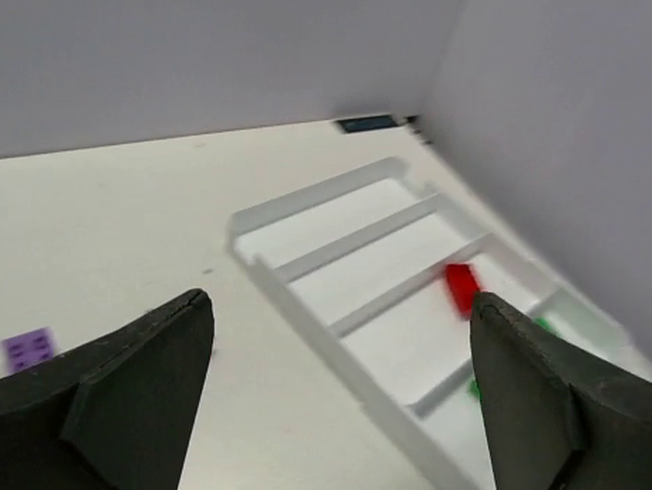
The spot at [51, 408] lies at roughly 0.077 m from the camera.
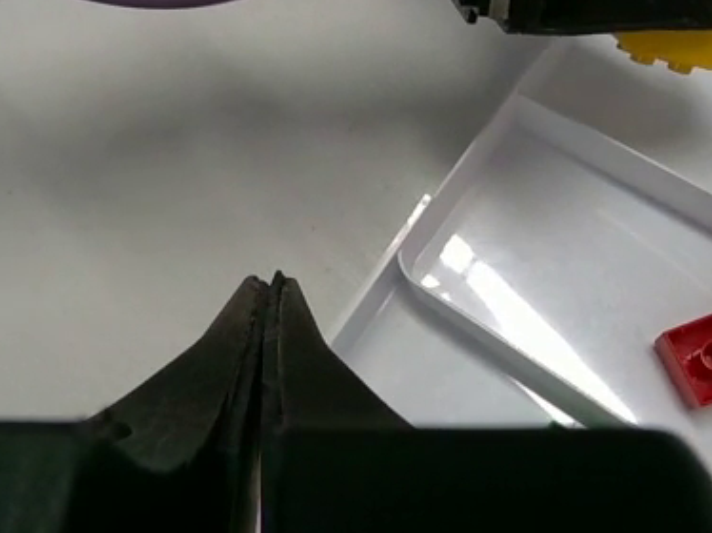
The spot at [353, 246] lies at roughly 0.376 m from the camera.
